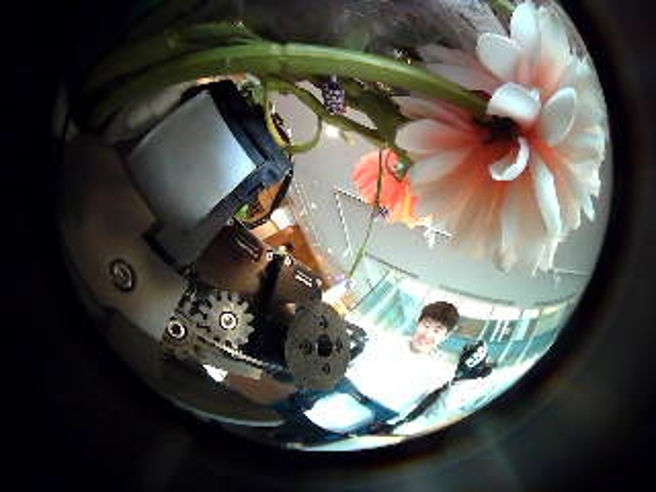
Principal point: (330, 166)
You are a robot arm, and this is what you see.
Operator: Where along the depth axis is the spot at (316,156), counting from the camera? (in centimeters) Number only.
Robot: 320.0
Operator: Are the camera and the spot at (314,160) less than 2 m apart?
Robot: no
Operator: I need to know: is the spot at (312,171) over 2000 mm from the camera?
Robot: yes
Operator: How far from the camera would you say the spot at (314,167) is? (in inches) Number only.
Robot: 134.7
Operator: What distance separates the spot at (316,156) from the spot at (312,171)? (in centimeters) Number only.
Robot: 49.2
